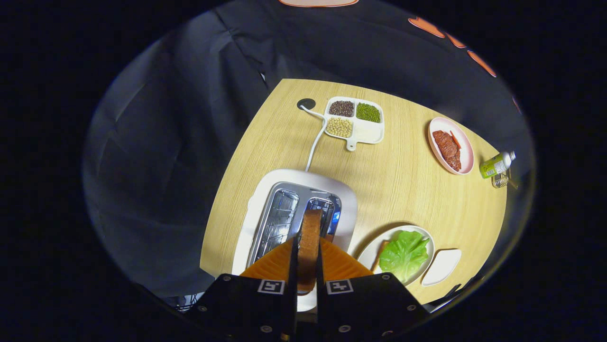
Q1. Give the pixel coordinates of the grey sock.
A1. Not in the image.

Q2. Locate a round white plate and estimate the distance from the camera (centimetres).
A2. (429, 244), 24 cm

Q3. Give the 3D distance separating the leafy greens at (404, 254) and the point at (317, 255). [centimetres] Round it. Digits only.
A3. 26

Q4. Point to the white toaster, then give the depth in centimetres.
A4. (346, 197), 16 cm

Q5. What's the camera depth reading for the wooden table at (393, 180), in centimetres? Round it. Digits only.
A5. 32

